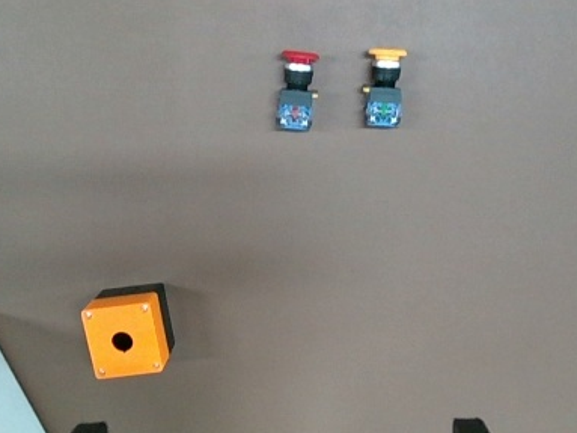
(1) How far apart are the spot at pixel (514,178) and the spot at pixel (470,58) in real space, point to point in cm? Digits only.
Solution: 13.8
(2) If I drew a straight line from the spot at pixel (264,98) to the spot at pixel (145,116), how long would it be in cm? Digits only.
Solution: 12.6
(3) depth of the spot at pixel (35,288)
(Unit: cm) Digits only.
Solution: 66.6
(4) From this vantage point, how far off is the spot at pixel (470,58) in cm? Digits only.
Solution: 59.4
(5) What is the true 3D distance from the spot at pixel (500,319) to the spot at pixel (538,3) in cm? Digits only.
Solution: 34.4
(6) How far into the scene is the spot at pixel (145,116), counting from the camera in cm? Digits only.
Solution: 62.0
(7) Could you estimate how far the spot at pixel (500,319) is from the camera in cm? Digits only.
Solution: 65.8
